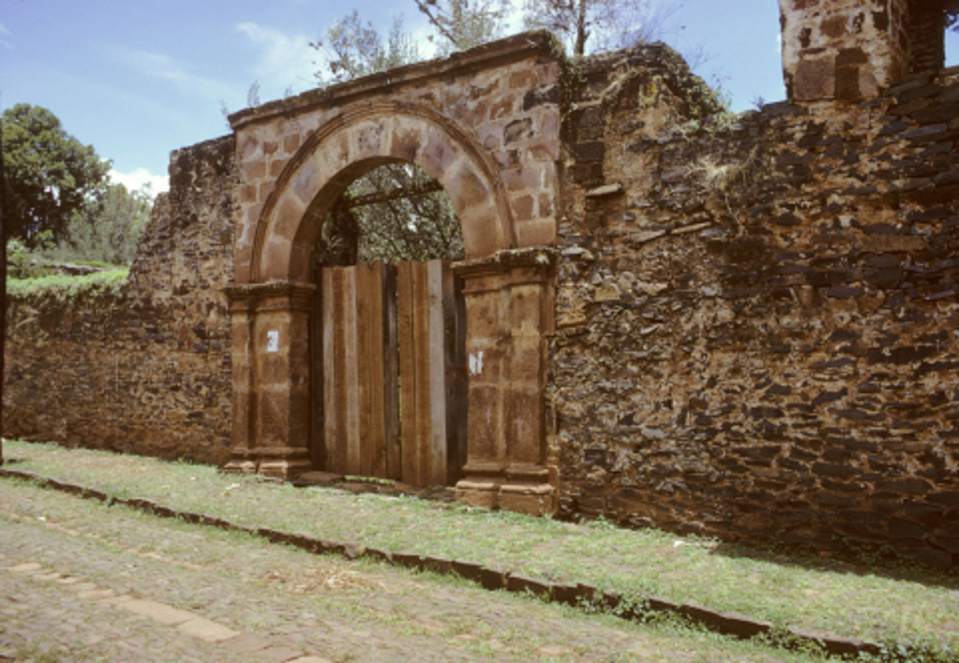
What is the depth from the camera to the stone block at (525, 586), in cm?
406.1
